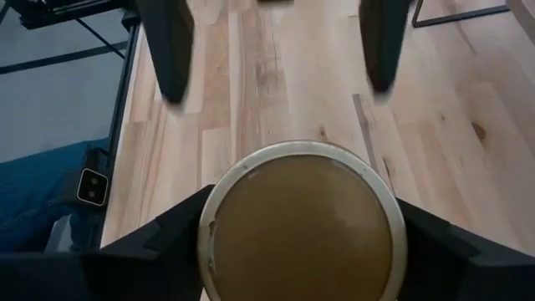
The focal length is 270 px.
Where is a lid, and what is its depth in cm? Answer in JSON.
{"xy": [303, 241], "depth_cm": 7.1}
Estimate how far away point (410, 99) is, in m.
0.36
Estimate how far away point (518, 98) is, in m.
0.34
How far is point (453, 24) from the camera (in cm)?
40.2
